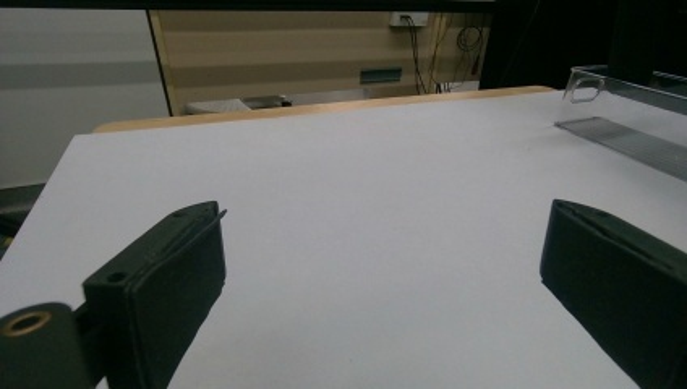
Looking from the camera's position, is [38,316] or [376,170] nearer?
[38,316]

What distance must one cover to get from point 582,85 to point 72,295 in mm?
525

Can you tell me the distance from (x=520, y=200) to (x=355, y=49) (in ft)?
4.483

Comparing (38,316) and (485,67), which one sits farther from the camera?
(485,67)

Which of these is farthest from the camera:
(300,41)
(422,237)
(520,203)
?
(300,41)

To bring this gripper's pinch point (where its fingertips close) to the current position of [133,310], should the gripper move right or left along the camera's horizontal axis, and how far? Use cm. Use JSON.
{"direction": "left", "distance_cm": 4.5}

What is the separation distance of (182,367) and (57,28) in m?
1.364

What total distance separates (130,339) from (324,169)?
280mm

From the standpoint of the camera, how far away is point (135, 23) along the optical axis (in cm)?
115.3

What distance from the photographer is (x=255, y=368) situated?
0.165 meters

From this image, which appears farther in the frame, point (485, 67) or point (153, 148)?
point (485, 67)

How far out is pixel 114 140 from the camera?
14.47 inches

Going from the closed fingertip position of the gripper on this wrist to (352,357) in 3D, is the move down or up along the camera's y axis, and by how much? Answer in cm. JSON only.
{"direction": "down", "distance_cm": 7.2}

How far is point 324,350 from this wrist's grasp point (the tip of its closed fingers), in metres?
0.094

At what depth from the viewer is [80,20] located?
1.094 m

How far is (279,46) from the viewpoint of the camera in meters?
1.388

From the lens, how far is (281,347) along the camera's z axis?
174mm

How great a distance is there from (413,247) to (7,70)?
1.447 meters

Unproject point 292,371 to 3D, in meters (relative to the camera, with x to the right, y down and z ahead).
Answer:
(-0.024, 0.083, 0.164)

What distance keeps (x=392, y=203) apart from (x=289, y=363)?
15.8 centimetres

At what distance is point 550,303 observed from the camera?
204 millimetres

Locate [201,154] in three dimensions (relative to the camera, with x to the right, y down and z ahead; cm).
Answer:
(-14.2, -4.0, 34.9)

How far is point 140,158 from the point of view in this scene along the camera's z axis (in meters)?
0.337

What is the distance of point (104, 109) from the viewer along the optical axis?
4.079 ft

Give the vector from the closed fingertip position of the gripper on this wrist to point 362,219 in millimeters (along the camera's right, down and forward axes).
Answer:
(4, 11, 154)

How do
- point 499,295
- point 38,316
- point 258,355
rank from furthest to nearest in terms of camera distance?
point 499,295, point 258,355, point 38,316

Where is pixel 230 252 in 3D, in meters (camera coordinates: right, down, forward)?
(-0.075, 0.038, 0.232)
